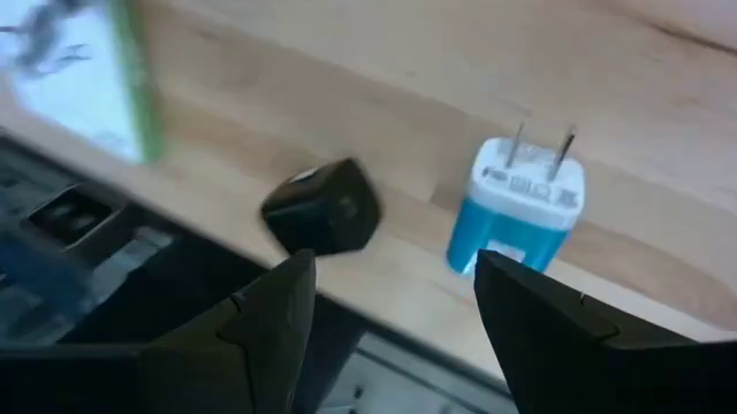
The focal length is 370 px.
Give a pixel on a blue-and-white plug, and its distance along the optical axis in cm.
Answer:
[518,207], 11.2 cm

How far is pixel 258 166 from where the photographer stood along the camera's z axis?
0.626ft

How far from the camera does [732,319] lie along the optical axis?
13.3 centimetres

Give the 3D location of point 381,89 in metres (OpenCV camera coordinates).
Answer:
(0.006, -0.043, 0.138)

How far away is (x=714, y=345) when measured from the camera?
4.1 centimetres

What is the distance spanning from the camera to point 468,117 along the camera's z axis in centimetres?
13.1

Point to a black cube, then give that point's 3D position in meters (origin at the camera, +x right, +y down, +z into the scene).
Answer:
(324, 207), at (-0.016, 0.000, 0.144)

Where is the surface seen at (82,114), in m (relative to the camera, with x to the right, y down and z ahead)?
(-0.155, -0.050, 0.202)

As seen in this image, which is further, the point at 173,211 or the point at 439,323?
the point at 173,211

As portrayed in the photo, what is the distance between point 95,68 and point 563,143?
0.205m

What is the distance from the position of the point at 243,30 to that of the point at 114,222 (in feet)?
0.553

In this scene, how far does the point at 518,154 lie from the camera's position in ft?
0.399

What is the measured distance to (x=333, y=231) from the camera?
14.9 cm

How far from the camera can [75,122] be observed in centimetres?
21.0

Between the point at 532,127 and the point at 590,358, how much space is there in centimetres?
8.3

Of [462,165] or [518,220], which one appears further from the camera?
[462,165]

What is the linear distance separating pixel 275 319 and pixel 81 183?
0.261 meters

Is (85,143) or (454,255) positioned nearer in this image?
(454,255)

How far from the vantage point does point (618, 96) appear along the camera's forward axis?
0.108m
